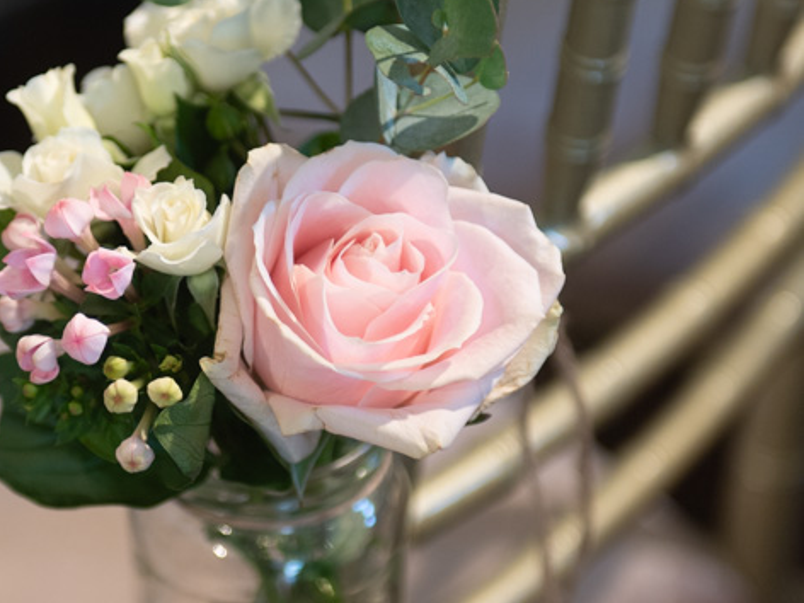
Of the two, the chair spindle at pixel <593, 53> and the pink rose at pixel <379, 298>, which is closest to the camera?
The pink rose is the nearer one.
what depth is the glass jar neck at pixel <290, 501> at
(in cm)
70.9 cm, roughly.
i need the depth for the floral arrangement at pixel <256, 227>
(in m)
0.614 m, roughly.
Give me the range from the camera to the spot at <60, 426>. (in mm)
654 mm from the camera.
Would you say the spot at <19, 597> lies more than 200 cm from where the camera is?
no
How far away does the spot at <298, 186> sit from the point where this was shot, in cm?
Approximately 62.3 cm.
